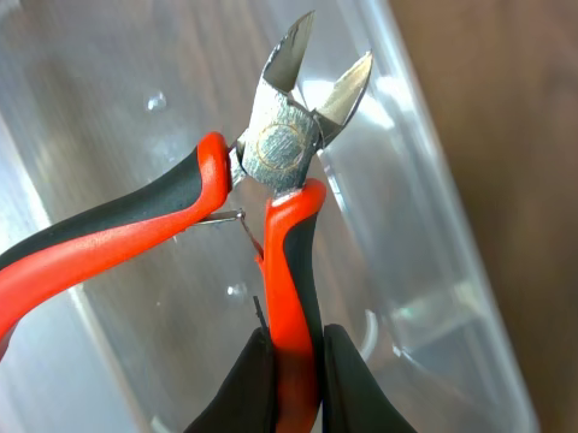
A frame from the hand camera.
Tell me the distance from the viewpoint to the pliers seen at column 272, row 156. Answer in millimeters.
74 millimeters
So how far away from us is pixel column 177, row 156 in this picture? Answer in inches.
9.0 inches
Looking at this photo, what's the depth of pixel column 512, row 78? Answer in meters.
0.270 meters
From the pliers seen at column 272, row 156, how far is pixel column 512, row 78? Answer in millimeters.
267 millimeters
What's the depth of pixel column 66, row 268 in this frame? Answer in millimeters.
81 millimeters
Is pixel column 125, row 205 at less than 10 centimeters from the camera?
yes
